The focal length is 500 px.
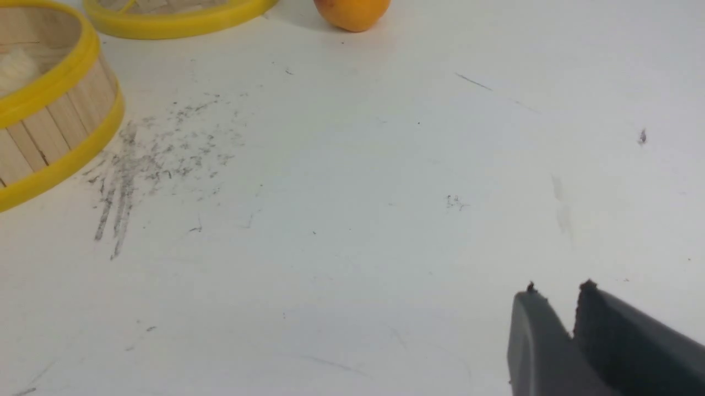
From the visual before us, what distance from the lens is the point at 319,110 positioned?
0.411 m

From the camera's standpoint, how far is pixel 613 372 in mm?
90

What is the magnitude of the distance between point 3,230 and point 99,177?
0.219 ft

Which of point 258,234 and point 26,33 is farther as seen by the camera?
point 26,33

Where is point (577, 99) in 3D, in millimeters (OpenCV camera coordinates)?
(173, -87, 406)

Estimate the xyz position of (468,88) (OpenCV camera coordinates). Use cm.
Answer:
(9.0, -10.1, 42.6)

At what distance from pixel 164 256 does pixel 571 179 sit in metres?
0.265

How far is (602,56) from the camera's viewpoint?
453mm

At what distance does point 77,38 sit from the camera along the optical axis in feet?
1.345

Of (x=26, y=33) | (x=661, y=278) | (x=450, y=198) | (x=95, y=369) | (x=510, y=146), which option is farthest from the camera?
(x=26, y=33)

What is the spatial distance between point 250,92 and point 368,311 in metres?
0.251

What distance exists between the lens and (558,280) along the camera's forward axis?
0.275 m

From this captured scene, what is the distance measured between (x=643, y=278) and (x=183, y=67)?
0.414 meters

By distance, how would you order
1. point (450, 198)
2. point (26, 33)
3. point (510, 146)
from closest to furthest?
point (450, 198), point (510, 146), point (26, 33)

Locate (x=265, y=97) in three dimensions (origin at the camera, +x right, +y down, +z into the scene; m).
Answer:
(-0.083, -0.094, 0.427)

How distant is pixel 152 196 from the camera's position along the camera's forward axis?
1.119 ft

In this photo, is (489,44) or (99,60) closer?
(99,60)

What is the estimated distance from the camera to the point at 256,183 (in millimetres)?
347

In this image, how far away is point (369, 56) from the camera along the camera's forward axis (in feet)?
1.551

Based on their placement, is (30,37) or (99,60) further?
(30,37)

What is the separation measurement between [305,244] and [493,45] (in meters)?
0.295

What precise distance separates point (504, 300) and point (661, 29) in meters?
0.382

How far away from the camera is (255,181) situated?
0.349 metres
